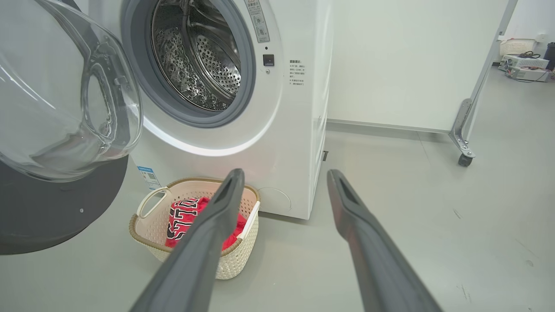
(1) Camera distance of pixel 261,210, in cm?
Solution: 64.8 centimeters
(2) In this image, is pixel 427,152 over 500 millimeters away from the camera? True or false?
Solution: true
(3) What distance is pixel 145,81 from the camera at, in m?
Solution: 0.508 meters
